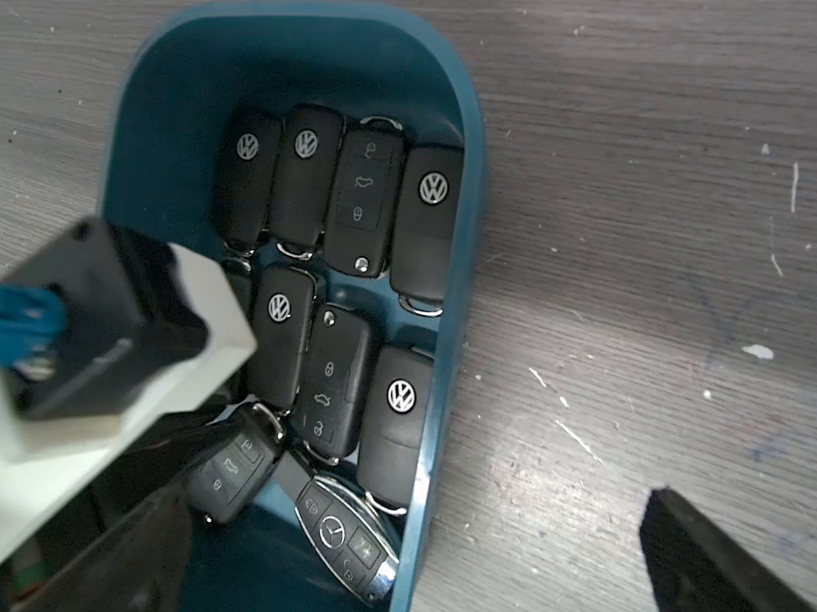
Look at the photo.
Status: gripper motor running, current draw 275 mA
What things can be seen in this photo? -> Car keys, a teal bin, a wooden-looking surface, gripper parts
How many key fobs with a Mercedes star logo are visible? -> One
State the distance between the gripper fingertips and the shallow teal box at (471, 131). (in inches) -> Approx. 4 inches
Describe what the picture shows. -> A teal plastic bin holding black car key fobs sits on a grey wood-grain surface, with parts of a gripper in the foreground.
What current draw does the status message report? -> 275 mA
